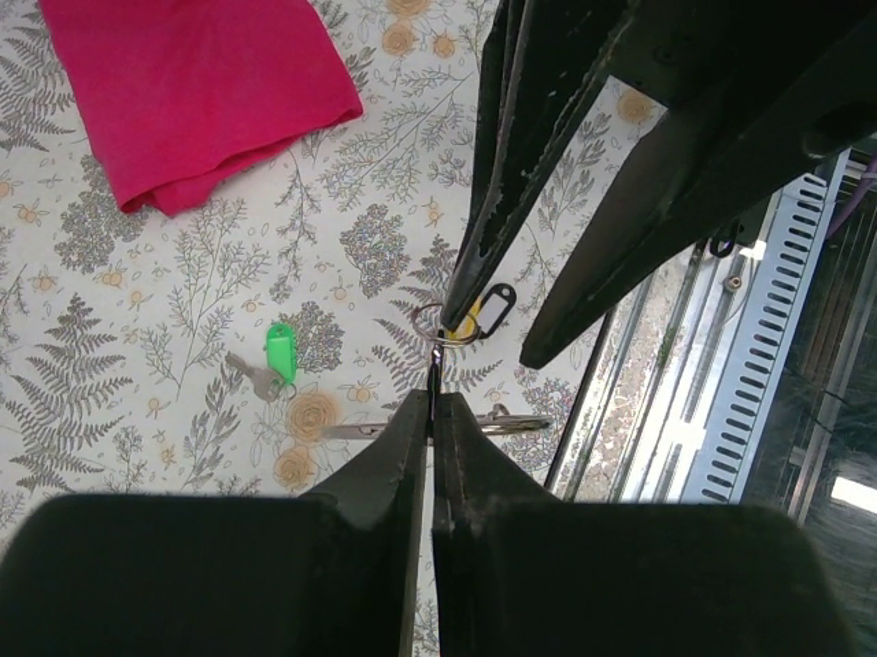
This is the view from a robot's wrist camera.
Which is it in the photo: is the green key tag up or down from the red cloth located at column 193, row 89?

down

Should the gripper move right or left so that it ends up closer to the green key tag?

left

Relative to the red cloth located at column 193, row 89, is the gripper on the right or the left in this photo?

right

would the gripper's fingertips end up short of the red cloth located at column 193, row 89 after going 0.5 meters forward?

no

